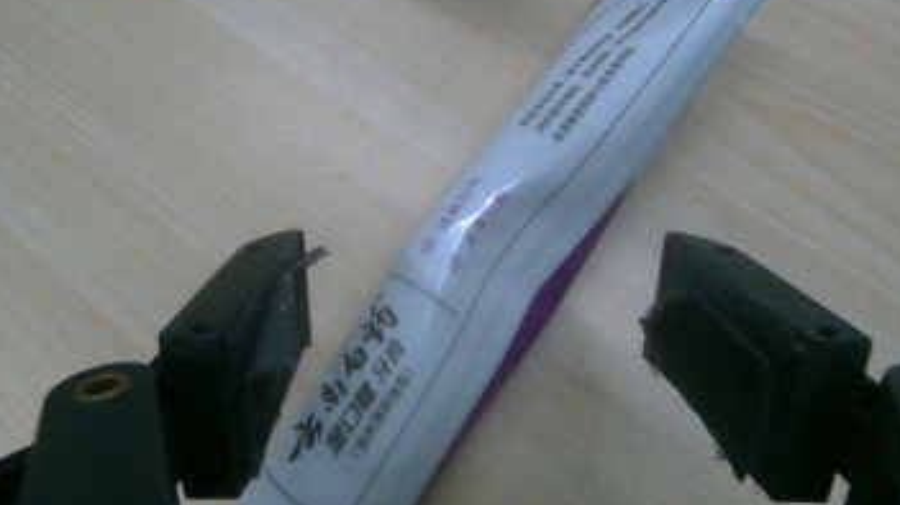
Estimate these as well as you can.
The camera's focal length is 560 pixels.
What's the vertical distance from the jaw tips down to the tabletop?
1.1 inches.
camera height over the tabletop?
5.4 inches.
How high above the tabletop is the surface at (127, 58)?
0.0 inches.
